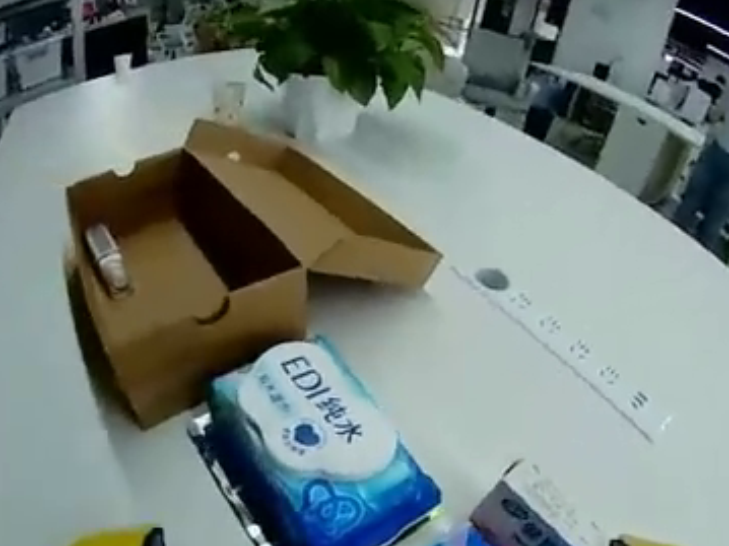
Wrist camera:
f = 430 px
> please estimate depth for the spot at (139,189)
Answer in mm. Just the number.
458
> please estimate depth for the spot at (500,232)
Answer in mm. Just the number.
569
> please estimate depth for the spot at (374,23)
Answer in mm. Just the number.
583
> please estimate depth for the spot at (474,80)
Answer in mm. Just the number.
3307
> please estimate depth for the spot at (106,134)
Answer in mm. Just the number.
757
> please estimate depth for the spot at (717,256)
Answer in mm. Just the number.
2098
